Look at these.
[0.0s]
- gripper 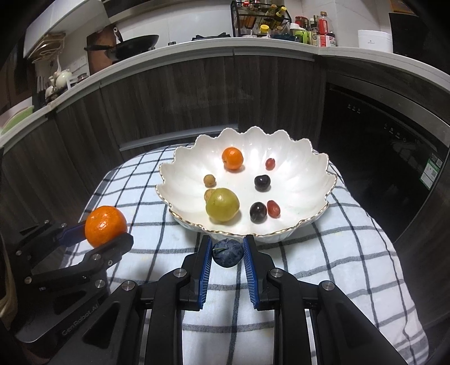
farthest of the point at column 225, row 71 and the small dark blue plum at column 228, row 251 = point at column 225, row 71
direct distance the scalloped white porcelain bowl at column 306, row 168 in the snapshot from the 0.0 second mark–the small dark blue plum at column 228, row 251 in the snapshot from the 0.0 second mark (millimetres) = 252
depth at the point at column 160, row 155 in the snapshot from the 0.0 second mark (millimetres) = 449
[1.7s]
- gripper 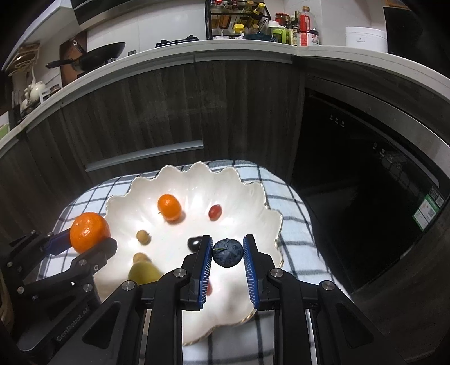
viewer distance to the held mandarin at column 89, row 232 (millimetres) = 112
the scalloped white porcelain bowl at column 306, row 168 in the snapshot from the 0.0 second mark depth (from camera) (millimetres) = 295
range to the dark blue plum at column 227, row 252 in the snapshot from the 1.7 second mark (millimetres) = 107
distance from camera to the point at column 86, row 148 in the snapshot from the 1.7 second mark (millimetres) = 556
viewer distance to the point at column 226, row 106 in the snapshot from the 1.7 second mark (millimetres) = 585
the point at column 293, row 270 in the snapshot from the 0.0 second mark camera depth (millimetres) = 192
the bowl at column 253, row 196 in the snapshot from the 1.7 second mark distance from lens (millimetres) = 258
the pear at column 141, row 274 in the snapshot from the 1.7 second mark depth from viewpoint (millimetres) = 175
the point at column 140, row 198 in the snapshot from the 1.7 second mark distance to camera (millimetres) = 293
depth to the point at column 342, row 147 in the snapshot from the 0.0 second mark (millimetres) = 586
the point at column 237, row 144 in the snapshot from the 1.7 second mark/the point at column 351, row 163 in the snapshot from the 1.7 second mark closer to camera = point at column 351, row 163 in the snapshot from the 1.7 second mark
